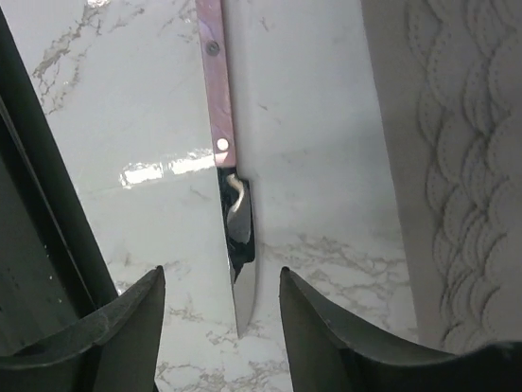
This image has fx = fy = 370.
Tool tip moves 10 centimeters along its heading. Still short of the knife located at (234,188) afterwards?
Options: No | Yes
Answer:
No
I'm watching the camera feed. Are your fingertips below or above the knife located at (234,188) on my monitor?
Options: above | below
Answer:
below
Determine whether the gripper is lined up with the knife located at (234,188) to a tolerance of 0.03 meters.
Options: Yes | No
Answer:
Yes
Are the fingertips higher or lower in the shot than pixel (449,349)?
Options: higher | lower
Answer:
higher
